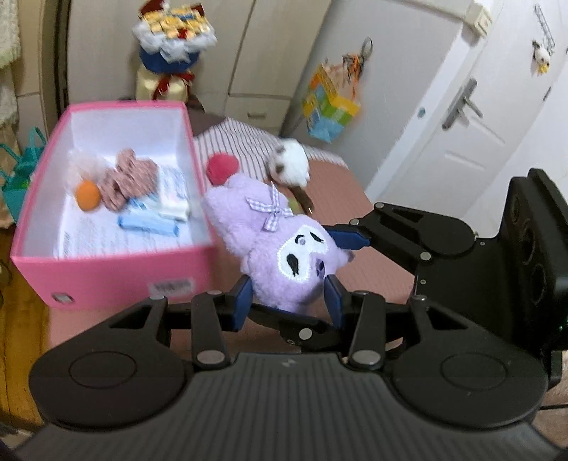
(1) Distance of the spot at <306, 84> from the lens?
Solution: 46.0 inches
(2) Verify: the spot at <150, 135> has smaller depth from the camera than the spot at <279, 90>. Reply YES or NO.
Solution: YES
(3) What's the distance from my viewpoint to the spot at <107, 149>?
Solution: 14.6 inches
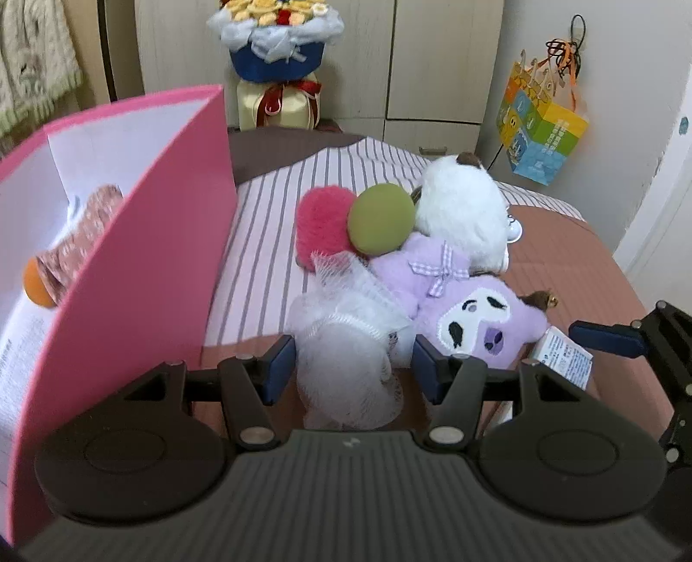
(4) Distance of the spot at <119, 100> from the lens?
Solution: 29.6 inches
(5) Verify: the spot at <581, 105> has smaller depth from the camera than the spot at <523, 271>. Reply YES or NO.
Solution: NO
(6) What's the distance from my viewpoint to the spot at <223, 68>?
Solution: 27.3 inches
